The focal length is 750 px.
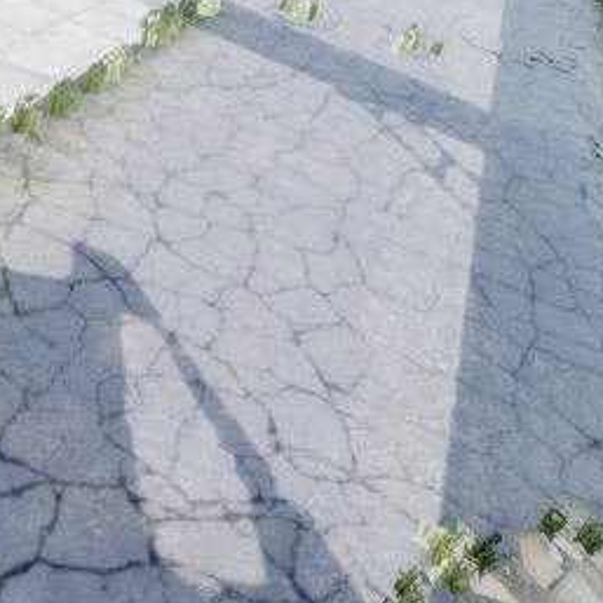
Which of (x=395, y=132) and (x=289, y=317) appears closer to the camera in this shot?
(x=289, y=317)

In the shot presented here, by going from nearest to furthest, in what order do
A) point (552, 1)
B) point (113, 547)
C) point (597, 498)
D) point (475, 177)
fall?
1. point (113, 547)
2. point (597, 498)
3. point (475, 177)
4. point (552, 1)

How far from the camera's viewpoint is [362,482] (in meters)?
6.14

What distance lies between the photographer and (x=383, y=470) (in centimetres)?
632

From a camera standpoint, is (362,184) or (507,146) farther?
(507,146)

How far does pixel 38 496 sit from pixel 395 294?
14.6 ft

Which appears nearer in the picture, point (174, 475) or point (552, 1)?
point (174, 475)

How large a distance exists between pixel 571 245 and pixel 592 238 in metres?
0.58

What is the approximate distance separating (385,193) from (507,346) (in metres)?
2.64

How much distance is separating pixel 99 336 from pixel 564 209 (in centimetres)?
767

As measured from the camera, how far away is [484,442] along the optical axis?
7.02 metres

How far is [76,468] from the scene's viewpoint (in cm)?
522

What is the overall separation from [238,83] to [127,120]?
249 cm

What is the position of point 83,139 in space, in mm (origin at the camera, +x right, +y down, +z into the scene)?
(-2535, -1885, 8276)

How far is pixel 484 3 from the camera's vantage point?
19.6 meters

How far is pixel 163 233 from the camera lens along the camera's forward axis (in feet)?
24.7

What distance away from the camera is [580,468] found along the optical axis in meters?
7.24

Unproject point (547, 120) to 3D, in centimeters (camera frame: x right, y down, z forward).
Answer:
(440, -336, 1412)

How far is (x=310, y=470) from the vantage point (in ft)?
19.8

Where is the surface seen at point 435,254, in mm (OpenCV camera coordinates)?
(1519, -602, 9128)

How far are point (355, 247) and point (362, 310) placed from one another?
3.58ft

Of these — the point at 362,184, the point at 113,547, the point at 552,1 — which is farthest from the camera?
the point at 552,1

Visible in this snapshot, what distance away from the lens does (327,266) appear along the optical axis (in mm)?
8143
